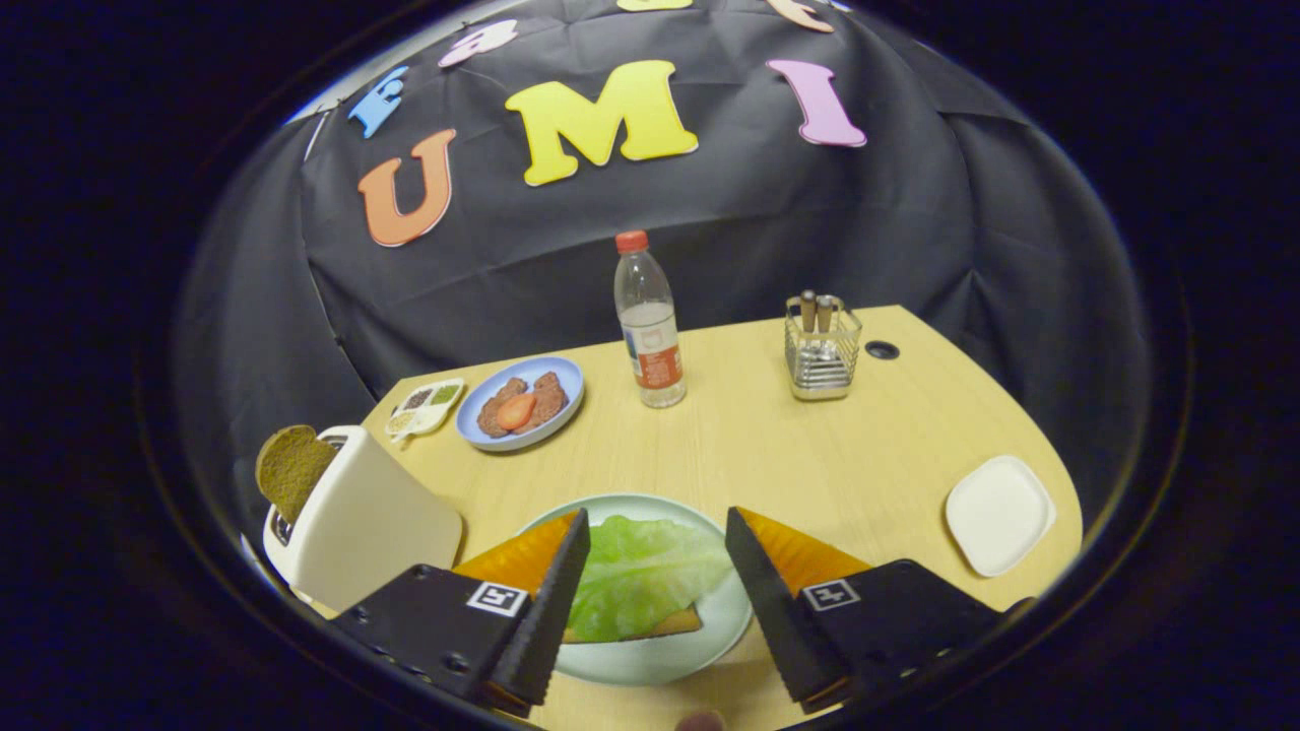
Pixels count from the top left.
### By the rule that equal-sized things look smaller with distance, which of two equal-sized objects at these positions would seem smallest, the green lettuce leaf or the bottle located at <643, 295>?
The bottle.

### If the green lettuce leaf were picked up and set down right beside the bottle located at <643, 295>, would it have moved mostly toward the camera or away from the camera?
Away from the camera.

